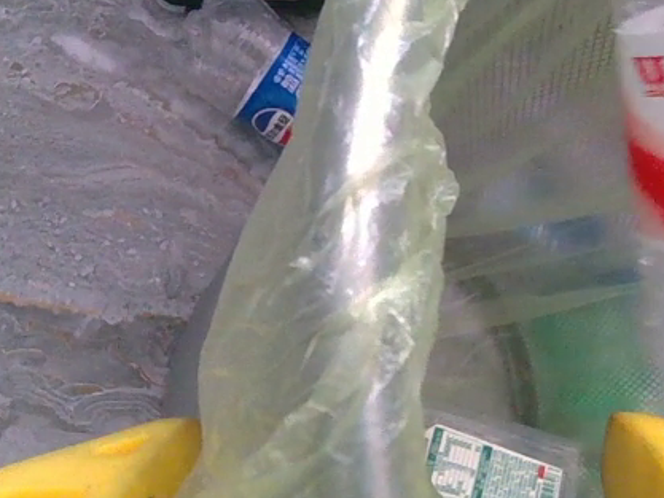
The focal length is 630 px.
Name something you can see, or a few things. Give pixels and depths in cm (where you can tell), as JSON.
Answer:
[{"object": "labelled bottle", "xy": [505, 478]}, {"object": "blue-labelled bottle", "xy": [257, 72], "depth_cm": 31.8}]

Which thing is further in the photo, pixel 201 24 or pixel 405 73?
pixel 201 24

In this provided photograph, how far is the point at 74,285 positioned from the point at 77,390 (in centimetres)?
4.9

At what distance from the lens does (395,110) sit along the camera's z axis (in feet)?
0.221

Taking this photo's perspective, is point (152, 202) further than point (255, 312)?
Yes

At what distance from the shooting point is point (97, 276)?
0.316 metres

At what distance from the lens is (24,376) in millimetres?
294

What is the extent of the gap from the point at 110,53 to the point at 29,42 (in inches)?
1.52

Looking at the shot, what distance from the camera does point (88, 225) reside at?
0.319 metres

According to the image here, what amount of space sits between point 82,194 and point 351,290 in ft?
0.951

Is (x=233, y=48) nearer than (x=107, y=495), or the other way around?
(x=107, y=495)

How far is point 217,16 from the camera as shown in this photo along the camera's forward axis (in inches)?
12.51

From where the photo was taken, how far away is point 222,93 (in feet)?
1.105

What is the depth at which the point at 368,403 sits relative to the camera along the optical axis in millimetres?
59

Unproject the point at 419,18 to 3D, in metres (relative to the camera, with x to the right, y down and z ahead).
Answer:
(0.010, -0.027, 0.070)

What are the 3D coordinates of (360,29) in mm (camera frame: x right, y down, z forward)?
(3, -24, 68)

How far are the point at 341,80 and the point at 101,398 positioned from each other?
27.3 centimetres

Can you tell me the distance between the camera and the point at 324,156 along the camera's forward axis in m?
0.066
